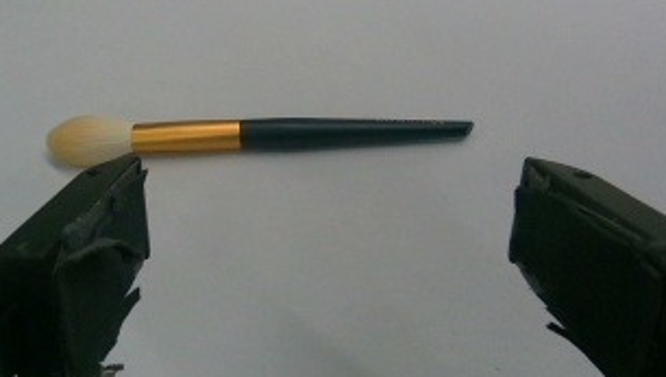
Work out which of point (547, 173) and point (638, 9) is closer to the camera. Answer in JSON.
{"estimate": "point (547, 173)"}

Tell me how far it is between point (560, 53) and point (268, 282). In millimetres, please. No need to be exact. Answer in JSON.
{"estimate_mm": 205}

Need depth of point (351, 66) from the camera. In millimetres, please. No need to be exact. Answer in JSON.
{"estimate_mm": 249}

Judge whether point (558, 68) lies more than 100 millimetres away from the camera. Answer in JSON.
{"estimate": true}

